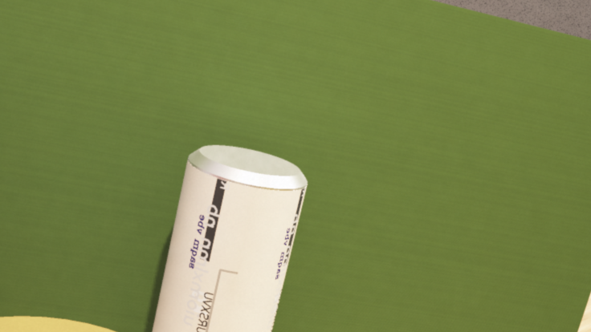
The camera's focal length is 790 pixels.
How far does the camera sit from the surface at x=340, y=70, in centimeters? 38 cm
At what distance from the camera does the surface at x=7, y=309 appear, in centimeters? 39 cm
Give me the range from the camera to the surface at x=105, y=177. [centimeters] 38 cm
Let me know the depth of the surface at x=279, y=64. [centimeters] 38 cm
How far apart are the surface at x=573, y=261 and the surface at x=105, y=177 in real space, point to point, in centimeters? 25 cm
